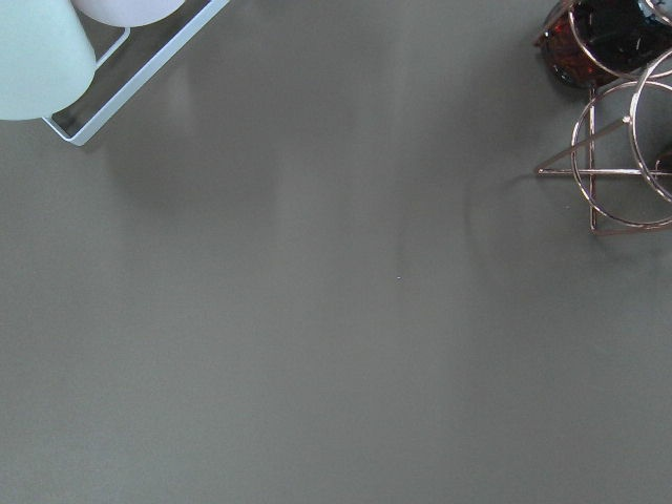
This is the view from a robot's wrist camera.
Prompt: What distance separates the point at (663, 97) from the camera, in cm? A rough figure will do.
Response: Depth: 35 centimeters.

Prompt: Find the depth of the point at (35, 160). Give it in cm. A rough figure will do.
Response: 35 centimeters, roughly.

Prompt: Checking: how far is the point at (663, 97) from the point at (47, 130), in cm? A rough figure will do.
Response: 44 centimeters or so.

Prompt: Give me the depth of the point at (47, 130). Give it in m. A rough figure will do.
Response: Maybe 0.35 meters.

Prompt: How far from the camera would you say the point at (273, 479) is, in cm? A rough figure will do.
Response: Close to 34 centimeters.

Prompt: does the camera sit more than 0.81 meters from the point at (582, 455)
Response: no

